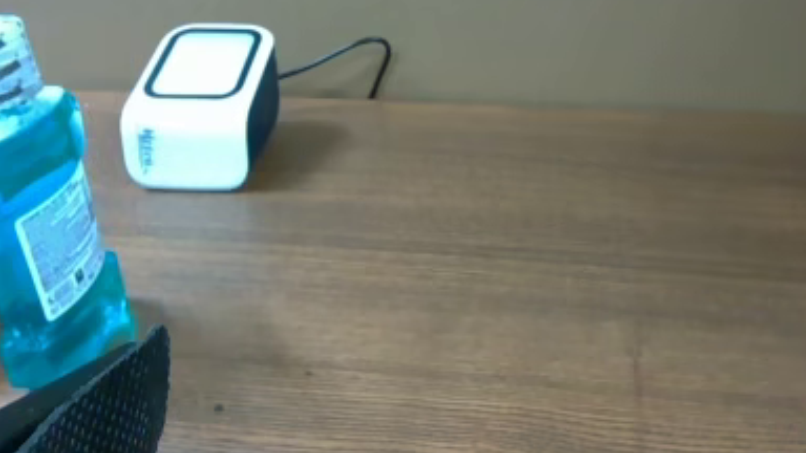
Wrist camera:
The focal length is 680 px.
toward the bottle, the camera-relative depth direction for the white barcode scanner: closer
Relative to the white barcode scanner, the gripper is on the right.
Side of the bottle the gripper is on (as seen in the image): right
